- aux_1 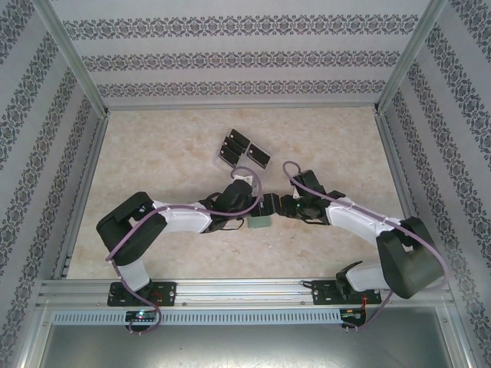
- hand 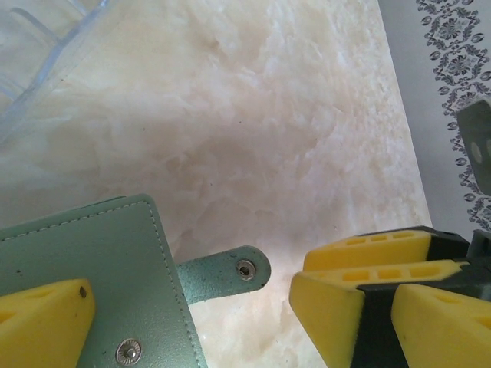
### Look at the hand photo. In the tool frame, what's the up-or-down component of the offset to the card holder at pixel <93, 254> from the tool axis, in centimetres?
0.4 centimetres up

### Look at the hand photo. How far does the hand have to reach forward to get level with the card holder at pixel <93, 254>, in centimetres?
1.5 centimetres

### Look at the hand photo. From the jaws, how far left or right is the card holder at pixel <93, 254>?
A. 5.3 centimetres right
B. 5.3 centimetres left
B

